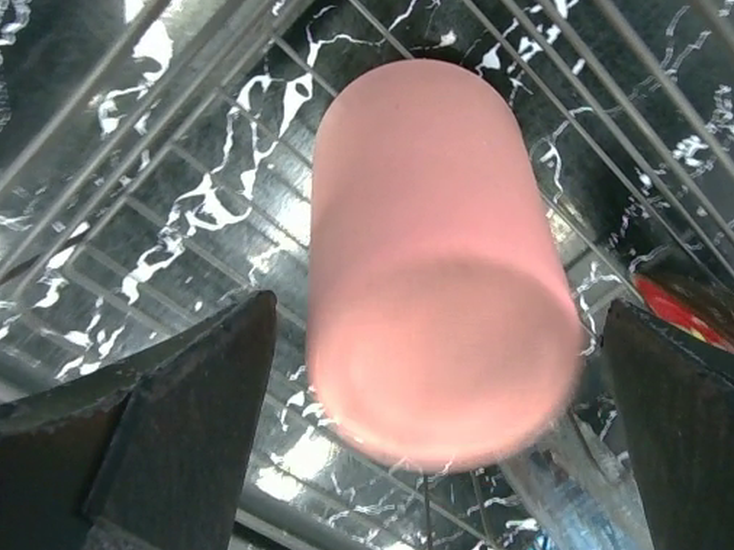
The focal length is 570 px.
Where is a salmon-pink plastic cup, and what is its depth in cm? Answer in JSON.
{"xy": [443, 328], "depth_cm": 11.6}
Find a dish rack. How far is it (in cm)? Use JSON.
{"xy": [150, 230], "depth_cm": 26.3}
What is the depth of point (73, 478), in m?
0.069
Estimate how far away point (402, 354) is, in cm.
11.8
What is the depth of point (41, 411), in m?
0.076
